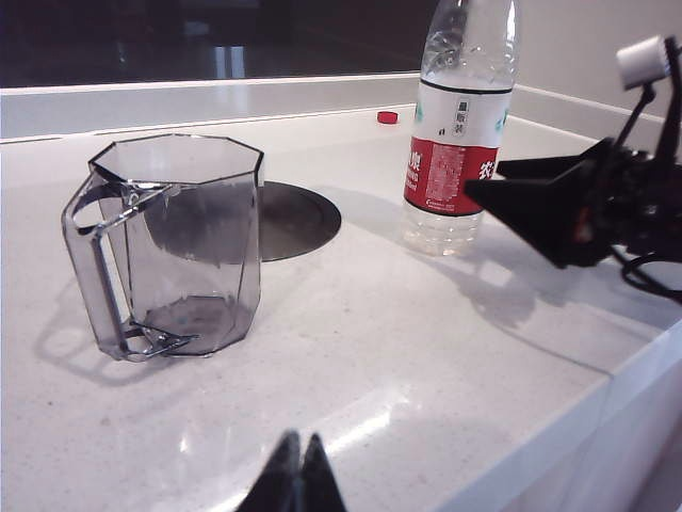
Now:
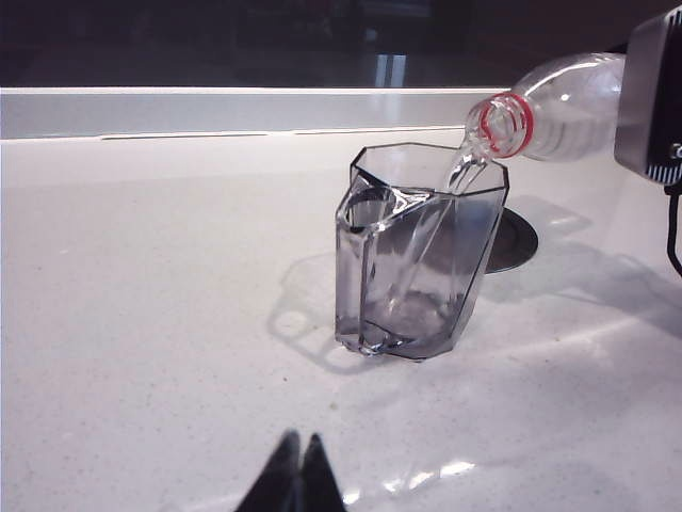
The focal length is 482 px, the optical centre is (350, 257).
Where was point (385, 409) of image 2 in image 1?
[164, 412]
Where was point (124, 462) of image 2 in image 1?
out of view
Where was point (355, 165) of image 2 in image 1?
[93, 162]
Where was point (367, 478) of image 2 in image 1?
[136, 487]
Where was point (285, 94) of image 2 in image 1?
[75, 92]
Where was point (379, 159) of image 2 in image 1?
[132, 153]
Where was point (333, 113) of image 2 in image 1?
[137, 110]
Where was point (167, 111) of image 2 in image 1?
out of view
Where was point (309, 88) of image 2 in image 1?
[105, 84]
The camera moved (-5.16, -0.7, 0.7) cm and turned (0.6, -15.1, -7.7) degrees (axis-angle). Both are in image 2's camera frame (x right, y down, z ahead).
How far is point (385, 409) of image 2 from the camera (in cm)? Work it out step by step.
Same point in image 1: (164, 412)
Lens distortion: small
Corrected for the turn = (164, 412) rotated by (-0.6, 15.1, 7.7) degrees = (281, 391)
Parallax in x = 281 - 385 = -104 px
Pixels from centre = 281 - 350 = -69 px
Depth = (focal length × move right - pixels from centre × move ahead) / parallax = (482 × (-5.16) - (-69) × 0.7) / (-104) = (-2487.12 - (-48.3)) / (-104) = -2438.82 / (-104) = 23.5 cm
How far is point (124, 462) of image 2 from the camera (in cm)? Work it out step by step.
Same point in image 1: out of view, so can't triangulate
Depth ≈ 20.5 cm
